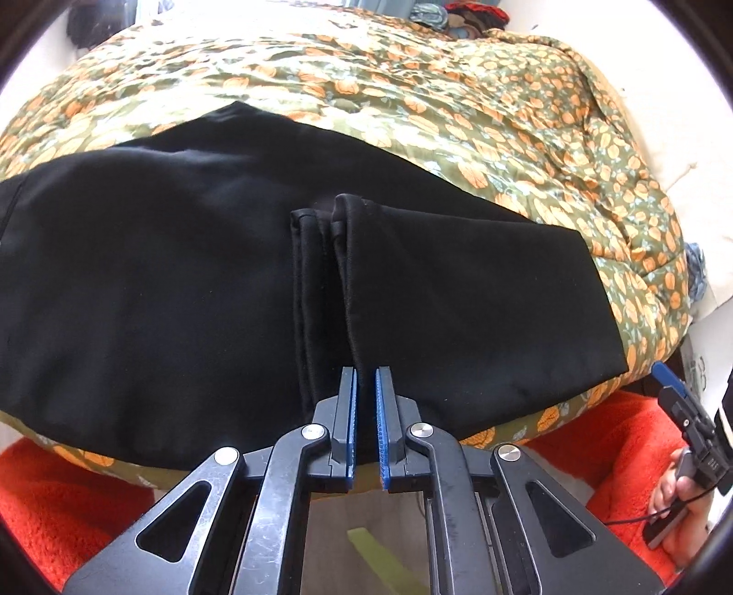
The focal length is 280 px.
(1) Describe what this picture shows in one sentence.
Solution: A two-jawed gripper with blue-edged tips reaches toward a partly folded black garment on a green and orange patterned cloth, with red sleeves and a hand holding a tool visible near the edges.
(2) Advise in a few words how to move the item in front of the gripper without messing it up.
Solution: Pinch the folded edge and lift gently.
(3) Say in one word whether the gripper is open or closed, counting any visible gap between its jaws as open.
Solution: Open
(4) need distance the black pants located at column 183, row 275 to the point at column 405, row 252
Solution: Around 125 mm.
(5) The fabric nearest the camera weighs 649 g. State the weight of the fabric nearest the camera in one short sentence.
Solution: It weighs 649 g.
